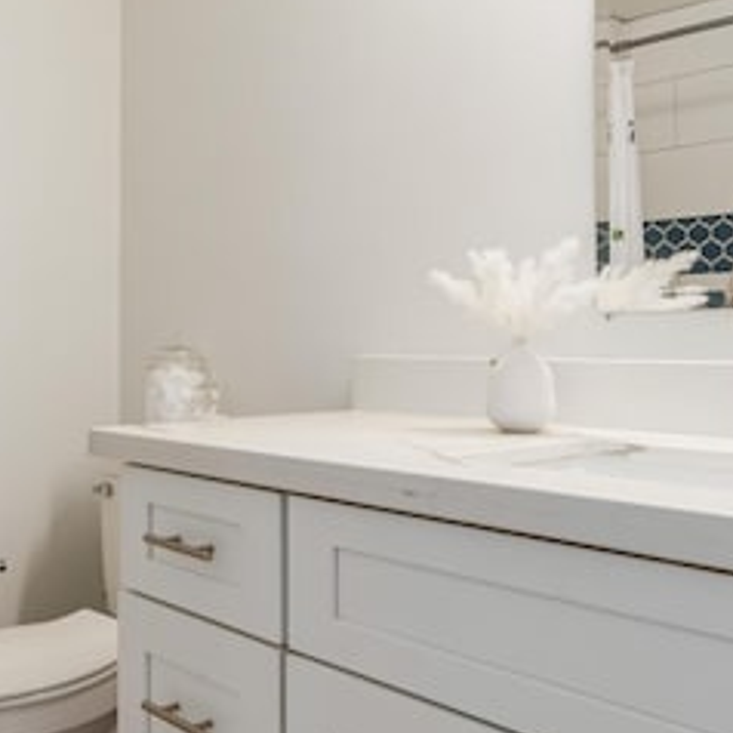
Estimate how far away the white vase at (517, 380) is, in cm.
134.6
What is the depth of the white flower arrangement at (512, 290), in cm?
135.4
